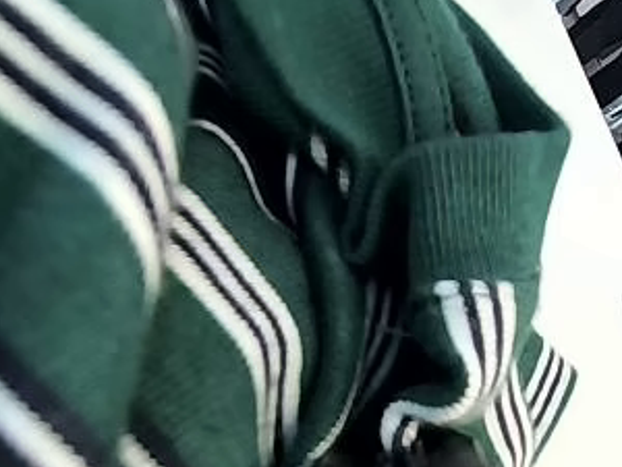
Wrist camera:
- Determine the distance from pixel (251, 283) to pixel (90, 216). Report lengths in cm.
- 2.1 cm
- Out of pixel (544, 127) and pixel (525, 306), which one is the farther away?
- pixel (544, 127)
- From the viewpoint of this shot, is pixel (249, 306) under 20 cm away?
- yes
